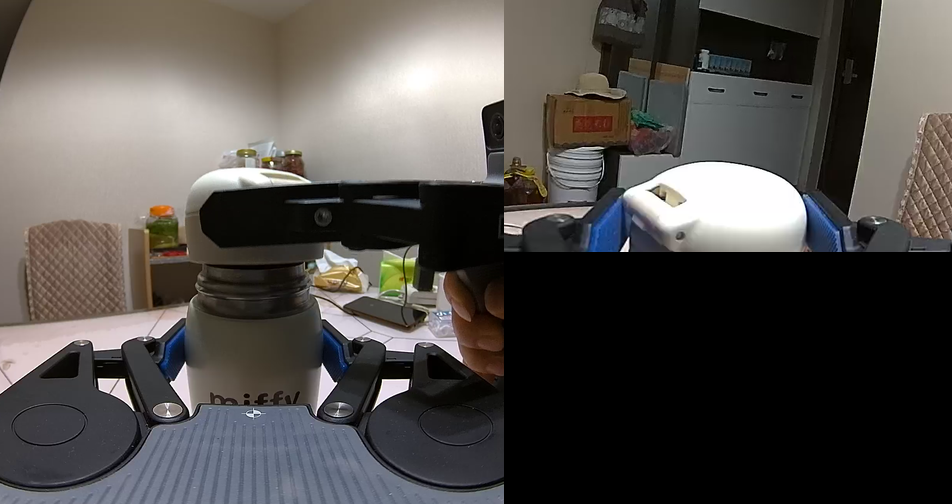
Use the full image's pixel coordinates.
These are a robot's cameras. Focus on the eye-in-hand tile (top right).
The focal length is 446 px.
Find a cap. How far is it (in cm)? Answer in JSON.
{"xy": [714, 218], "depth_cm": 11.9}
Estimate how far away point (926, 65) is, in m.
1.307
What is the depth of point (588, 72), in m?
2.465
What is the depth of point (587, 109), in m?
2.154
